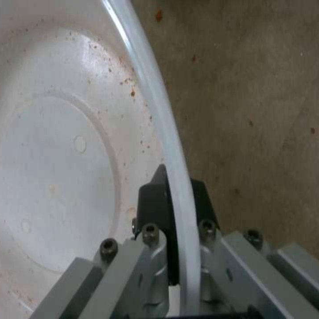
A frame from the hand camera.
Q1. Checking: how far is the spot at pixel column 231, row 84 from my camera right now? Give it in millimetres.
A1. 652 mm

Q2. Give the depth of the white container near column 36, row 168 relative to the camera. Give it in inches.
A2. 7.2 in

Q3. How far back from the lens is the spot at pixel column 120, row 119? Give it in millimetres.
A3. 167 mm

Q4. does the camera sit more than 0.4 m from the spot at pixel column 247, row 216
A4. yes

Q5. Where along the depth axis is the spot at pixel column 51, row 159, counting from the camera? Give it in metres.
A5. 0.179 m

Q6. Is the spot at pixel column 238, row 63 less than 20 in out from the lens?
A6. no

